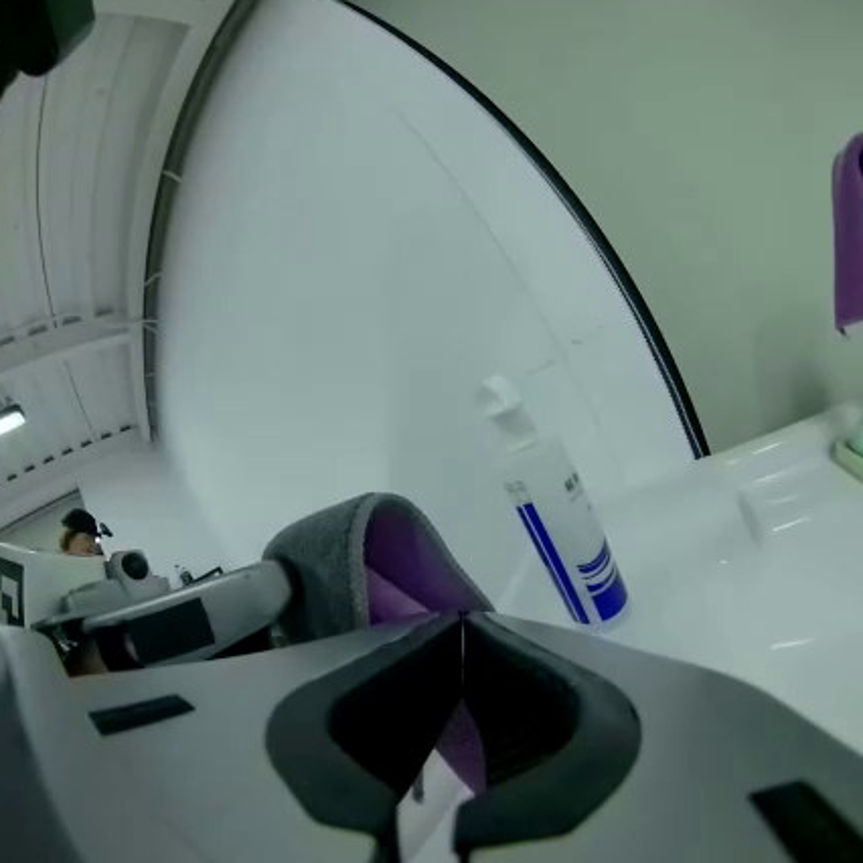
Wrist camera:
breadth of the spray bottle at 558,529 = 5.6 cm
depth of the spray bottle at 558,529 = 22.9 cm
